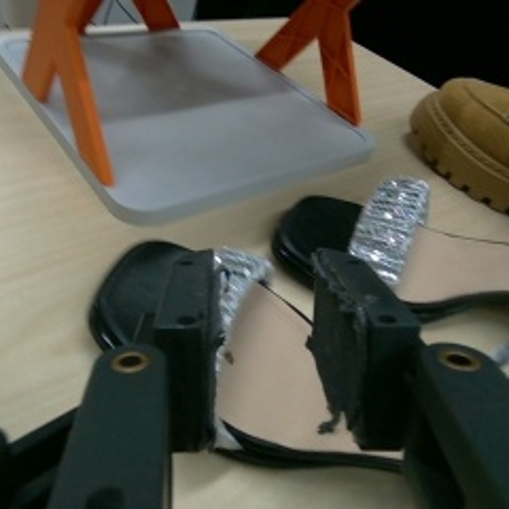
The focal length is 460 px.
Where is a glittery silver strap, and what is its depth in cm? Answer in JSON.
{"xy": [395, 208], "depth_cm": 26.6}
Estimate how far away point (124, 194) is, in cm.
27.6
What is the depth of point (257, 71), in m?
0.452
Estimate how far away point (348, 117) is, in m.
0.405
